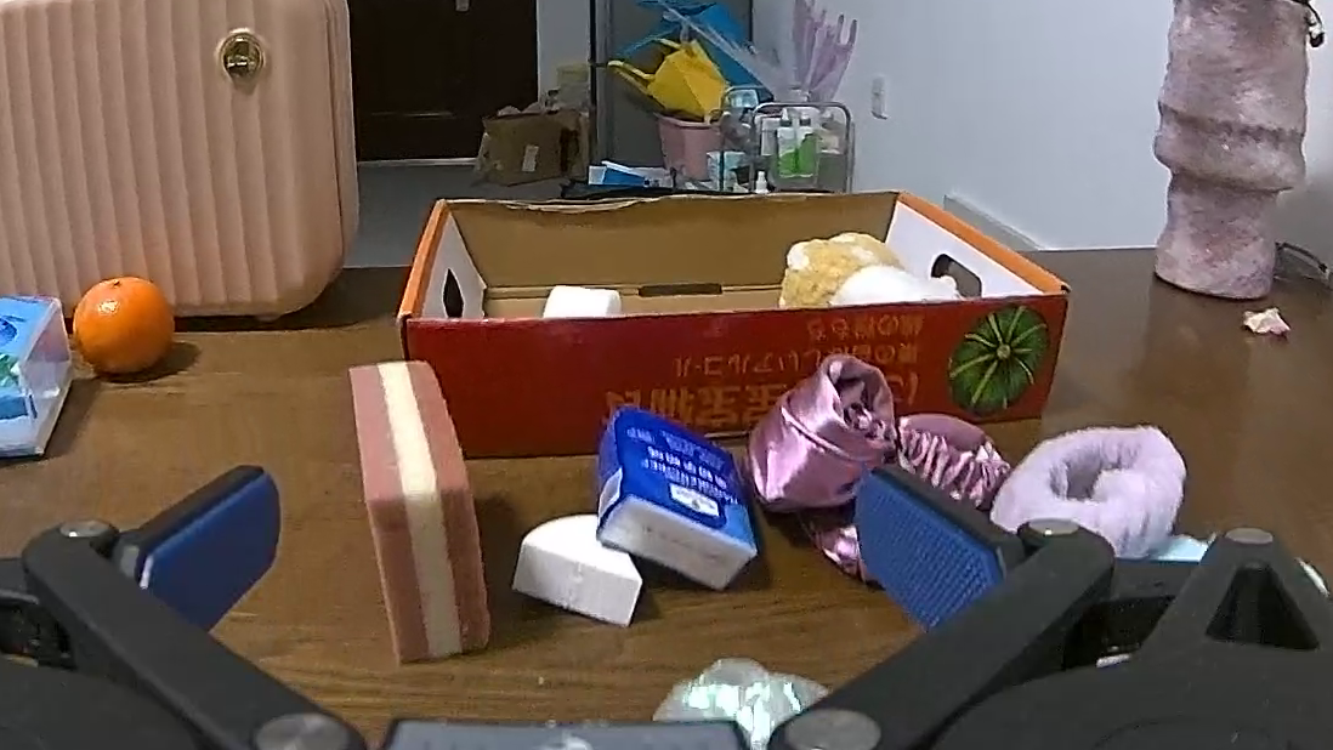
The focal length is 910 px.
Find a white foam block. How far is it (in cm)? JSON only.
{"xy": [565, 564], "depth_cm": 30.0}
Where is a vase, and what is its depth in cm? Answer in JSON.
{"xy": [1232, 87], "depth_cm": 53.7}
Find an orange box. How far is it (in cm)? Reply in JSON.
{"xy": [699, 346], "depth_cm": 39.8}
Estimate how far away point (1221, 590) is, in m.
0.071
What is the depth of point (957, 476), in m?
0.331
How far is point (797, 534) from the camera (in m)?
0.347
